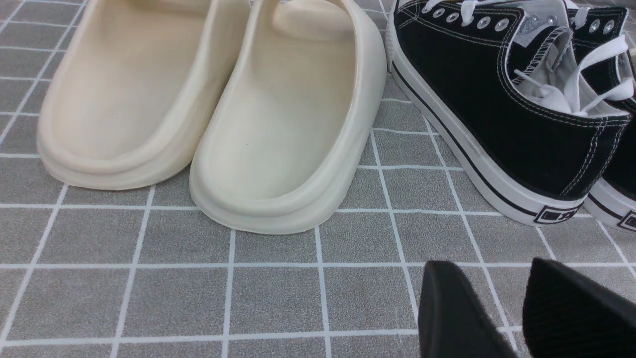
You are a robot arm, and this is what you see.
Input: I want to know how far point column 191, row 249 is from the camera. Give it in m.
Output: 0.234
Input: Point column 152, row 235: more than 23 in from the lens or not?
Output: Nope
